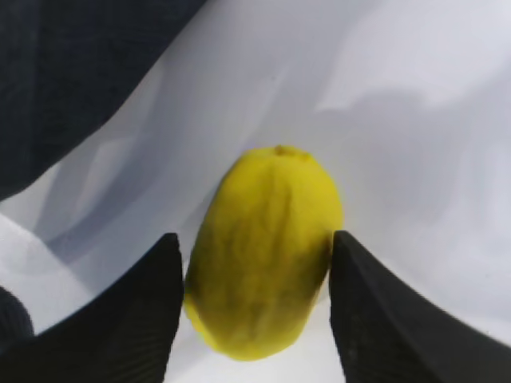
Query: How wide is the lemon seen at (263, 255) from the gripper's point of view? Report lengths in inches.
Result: Around 1.6 inches across.
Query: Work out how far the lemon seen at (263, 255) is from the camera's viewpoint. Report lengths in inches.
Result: Approximately 4.3 inches.
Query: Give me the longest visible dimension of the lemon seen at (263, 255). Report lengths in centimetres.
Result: around 6.6 centimetres
